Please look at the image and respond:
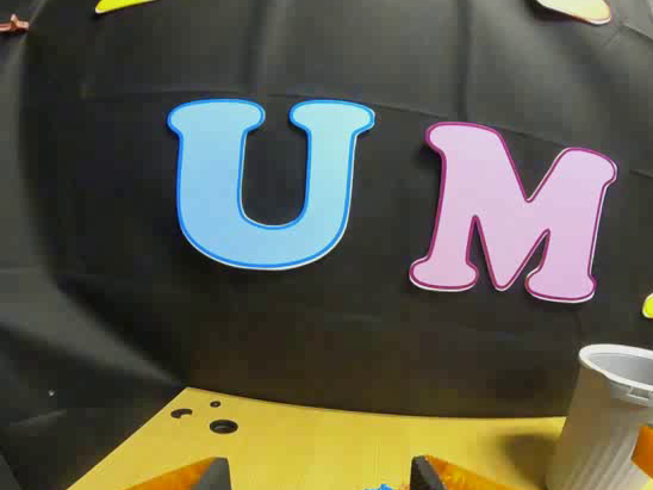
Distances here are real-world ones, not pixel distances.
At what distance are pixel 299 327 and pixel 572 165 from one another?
586mm

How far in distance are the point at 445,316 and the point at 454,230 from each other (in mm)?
166

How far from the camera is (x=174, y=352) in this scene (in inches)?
25.95

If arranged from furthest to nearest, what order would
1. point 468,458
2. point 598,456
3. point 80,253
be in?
point 80,253 → point 468,458 → point 598,456

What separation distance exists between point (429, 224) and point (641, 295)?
0.471 meters

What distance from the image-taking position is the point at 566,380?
60.5 centimetres

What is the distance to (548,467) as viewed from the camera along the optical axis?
425 mm

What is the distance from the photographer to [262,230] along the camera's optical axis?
2.009ft

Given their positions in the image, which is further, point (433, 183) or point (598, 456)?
point (433, 183)

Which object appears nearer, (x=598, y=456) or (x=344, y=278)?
(x=598, y=456)

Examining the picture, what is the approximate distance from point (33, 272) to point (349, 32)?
0.760 meters

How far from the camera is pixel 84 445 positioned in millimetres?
525

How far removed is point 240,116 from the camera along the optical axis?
1.947ft

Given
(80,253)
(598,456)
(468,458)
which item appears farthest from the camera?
(80,253)

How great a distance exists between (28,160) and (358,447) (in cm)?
88.4

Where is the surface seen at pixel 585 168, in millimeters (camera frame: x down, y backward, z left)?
(-171, -556, -458)

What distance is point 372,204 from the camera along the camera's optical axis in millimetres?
607

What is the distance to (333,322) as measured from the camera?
63.3cm

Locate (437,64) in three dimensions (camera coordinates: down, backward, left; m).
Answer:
(-0.355, -0.567, -0.187)

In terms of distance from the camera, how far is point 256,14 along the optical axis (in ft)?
1.873

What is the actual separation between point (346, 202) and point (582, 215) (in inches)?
16.56

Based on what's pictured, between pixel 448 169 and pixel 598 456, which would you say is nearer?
pixel 598 456

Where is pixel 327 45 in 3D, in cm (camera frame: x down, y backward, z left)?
(-39.3, -57.7, -0.2)
